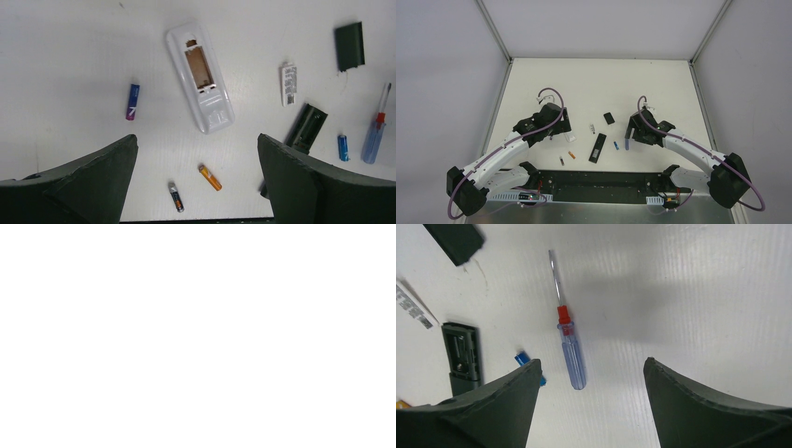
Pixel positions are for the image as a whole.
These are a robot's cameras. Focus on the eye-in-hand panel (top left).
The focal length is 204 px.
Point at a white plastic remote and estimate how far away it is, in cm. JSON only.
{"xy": [200, 79], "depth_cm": 23.6}
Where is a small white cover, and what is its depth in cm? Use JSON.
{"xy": [289, 84], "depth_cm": 27.5}
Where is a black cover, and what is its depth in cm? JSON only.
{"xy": [350, 45], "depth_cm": 28.0}
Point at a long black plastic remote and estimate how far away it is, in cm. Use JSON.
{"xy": [306, 127], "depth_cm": 28.9}
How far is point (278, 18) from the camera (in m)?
0.260
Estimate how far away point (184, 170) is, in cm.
27.6
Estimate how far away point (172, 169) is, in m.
0.273
